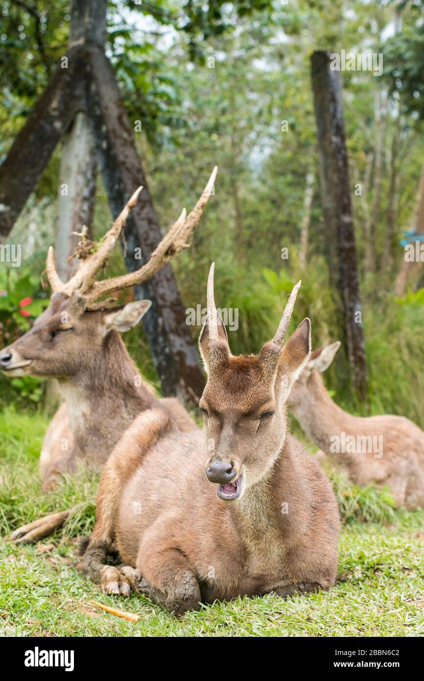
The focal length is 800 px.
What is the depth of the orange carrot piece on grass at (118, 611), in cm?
443.0
